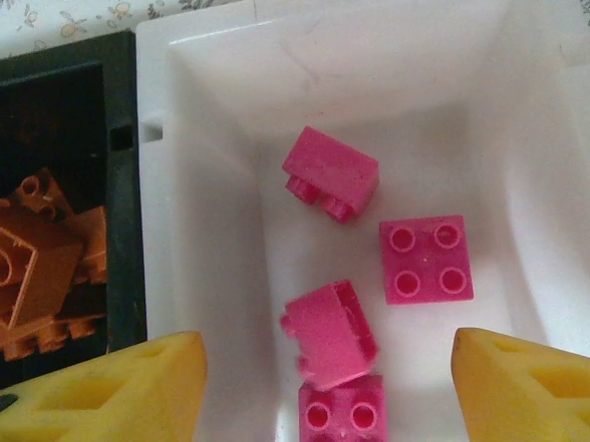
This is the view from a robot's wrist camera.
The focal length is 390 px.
quick one: does the bright pink lego at (326, 168) move right or left to get to the black tray at (67, 96)?

left

The bright pink lego at (326, 168) won't move. To reach it, does the white tray at (454, 70) go up or down in the image?

down

Would a person carrying the white tray at (454, 70) over to the pink brick at (326, 321) have to move it toward the right or the left side of the photo?

left

